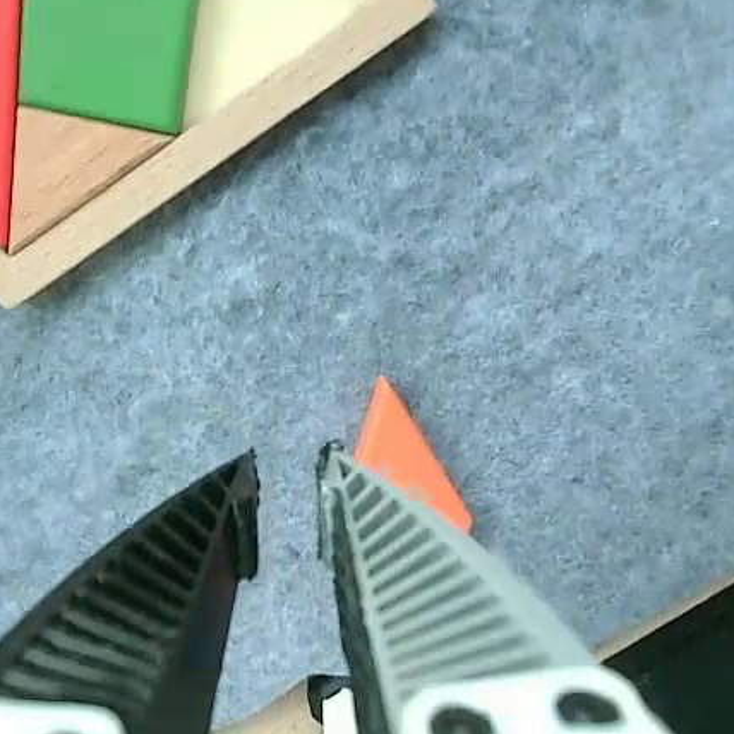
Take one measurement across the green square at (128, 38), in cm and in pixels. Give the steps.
True size ≈ 3.5 cm
Opposite edges: (23, 32), (189, 43)
Apparent size = √((189 − 23)² + (43 − 32)²) = 166 px
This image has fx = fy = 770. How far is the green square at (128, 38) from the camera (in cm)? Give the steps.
Distance = focal length × true size / apparent size = 770 × 3.5 / 166 = 16.2 cm
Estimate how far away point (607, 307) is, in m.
0.192
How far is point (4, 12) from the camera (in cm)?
16.3
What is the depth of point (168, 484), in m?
0.213
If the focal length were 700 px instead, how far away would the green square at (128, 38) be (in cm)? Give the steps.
Distance = focal length × true size / apparent size = 700 × 3.5 / 166 = 14.8 cm
